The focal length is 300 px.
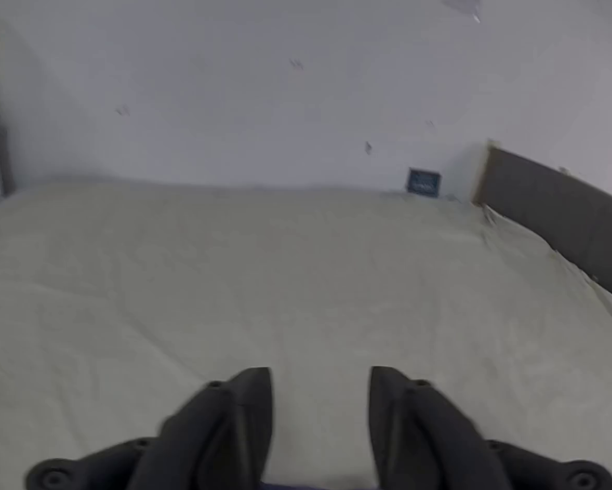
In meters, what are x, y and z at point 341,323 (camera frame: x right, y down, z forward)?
(0.058, 0.131, 0.474)

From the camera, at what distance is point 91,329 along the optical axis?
0.365 m

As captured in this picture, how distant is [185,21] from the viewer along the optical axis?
2.660 feet

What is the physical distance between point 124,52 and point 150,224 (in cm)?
73.1

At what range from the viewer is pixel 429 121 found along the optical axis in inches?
45.31

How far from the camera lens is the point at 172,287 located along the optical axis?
49.2cm

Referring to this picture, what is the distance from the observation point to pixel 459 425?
0.206 feet

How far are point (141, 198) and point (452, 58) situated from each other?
136.3 centimetres

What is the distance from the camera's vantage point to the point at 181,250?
2.003 feet

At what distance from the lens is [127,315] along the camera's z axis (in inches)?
16.06

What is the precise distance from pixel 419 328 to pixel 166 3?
4.214 ft

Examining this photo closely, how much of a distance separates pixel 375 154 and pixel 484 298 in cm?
79.6

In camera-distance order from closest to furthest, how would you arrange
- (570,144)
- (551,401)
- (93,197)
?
(551,401)
(93,197)
(570,144)

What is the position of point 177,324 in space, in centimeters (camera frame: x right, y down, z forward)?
(-19.8, 12.2, 41.8)

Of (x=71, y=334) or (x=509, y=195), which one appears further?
(x=509, y=195)

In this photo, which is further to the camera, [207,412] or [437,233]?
[437,233]

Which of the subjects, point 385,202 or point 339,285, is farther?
point 385,202

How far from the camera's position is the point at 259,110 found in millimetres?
1025

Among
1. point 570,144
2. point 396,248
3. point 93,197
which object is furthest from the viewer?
point 570,144

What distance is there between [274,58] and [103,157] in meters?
0.776

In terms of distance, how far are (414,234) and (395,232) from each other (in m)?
0.061

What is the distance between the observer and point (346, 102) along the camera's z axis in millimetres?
1064

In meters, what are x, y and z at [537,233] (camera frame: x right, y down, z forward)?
(0.880, -0.044, 0.891)
